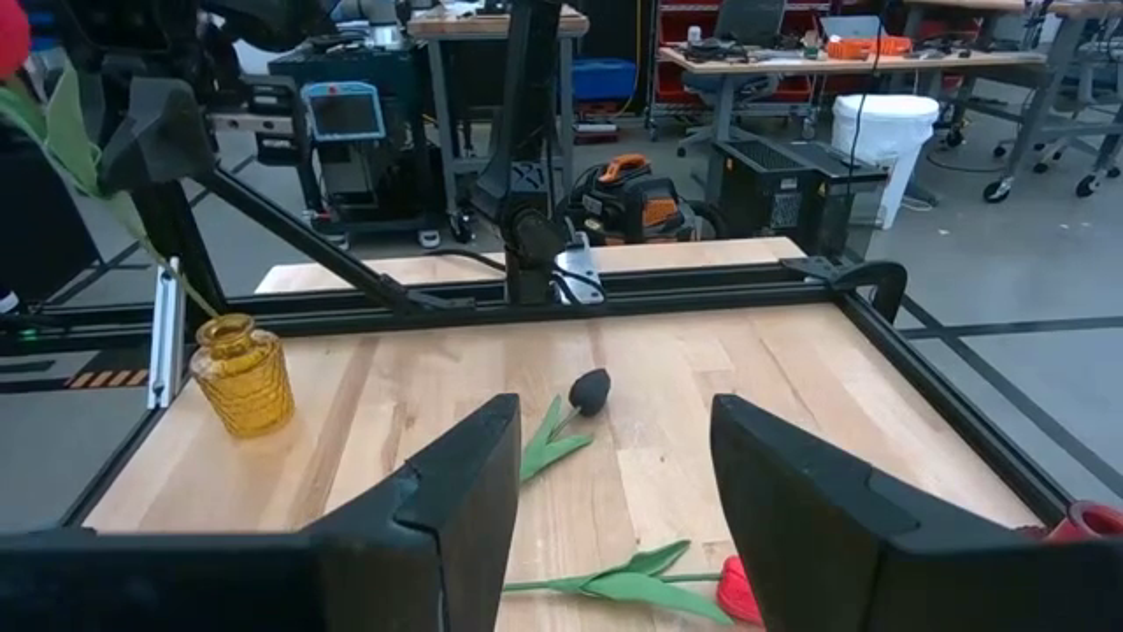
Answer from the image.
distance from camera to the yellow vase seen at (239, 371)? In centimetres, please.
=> Depth: 47.9 centimetres.
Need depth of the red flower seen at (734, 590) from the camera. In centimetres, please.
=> Looks like 35.3 centimetres.
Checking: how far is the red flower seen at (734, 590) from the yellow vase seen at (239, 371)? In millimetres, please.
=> Somewhere around 421 millimetres.
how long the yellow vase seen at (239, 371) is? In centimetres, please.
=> That's around 10.8 centimetres.
